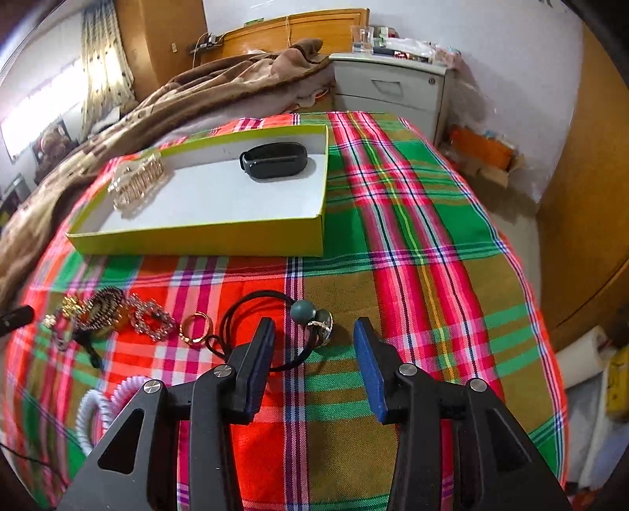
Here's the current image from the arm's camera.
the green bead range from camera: 122 mm
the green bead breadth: 13 mm
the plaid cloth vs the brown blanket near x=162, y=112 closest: the plaid cloth
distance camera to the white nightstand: 577 mm
